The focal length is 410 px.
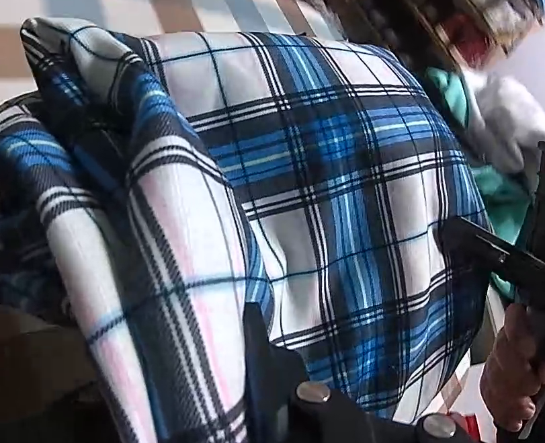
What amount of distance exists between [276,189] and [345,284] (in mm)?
45

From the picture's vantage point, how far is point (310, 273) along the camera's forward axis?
0.496 ft

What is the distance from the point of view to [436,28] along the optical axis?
1363 millimetres

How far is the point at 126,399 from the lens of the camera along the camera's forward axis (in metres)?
0.066

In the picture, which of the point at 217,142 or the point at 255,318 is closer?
the point at 255,318

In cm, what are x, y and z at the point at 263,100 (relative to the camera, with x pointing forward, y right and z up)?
(14.9, -0.3, 4.4)

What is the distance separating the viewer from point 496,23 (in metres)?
1.183

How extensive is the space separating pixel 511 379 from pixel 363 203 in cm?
18.7

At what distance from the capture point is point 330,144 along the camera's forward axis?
6.13 inches

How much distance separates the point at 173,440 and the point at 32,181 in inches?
2.41

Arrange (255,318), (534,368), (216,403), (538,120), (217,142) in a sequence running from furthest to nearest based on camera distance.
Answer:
1. (538,120)
2. (534,368)
3. (217,142)
4. (255,318)
5. (216,403)

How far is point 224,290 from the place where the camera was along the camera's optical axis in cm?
8.3

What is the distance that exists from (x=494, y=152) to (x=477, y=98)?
10.9 centimetres

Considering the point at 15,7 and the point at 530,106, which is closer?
the point at 15,7

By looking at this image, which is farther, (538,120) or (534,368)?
(538,120)

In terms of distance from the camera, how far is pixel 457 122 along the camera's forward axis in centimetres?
58.4

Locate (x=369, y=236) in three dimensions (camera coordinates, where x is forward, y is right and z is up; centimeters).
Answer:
(16.0, 3.8, -0.6)

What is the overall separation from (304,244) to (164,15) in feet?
1.046

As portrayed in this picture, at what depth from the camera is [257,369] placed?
8.3cm

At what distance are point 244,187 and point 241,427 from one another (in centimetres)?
9.0

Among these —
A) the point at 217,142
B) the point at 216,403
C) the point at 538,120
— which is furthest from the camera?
the point at 538,120

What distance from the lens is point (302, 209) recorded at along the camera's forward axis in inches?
5.99

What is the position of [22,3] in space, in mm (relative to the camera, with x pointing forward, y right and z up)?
(255, -194, 179)
